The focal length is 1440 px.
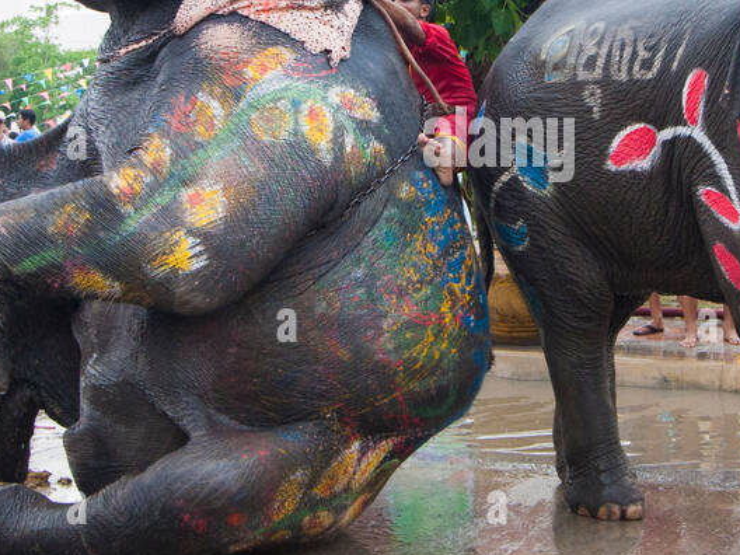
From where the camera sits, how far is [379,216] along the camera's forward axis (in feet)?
12.1

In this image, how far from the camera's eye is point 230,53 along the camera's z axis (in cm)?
350

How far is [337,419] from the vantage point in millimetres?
3689

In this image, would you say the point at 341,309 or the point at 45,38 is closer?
the point at 341,309

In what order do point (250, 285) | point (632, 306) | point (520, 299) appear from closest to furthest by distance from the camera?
point (250, 285) < point (632, 306) < point (520, 299)

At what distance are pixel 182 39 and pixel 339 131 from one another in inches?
17.7

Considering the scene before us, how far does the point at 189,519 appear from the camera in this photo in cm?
355

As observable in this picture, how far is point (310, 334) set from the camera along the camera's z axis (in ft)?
11.8

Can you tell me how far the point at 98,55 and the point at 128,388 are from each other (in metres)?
0.90

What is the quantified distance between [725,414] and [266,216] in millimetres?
4247

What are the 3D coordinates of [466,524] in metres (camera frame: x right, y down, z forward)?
(0.30, 0.76, 4.45)

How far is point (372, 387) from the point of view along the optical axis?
12.0 feet

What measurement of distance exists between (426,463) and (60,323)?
178 cm

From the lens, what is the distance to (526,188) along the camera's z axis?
4548 millimetres

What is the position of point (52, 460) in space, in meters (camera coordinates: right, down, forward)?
(-1.23, 0.71, 5.82)

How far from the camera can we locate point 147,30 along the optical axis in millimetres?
3781

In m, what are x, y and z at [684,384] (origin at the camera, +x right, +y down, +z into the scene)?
(1.74, 0.59, 7.91)

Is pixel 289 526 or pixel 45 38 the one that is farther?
pixel 45 38

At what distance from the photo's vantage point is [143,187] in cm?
328

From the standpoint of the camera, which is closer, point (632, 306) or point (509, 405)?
point (632, 306)

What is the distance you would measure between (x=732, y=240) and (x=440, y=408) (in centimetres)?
95

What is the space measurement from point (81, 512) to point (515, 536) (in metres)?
1.30

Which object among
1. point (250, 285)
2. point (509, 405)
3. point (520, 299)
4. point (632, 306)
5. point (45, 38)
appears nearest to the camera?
point (250, 285)
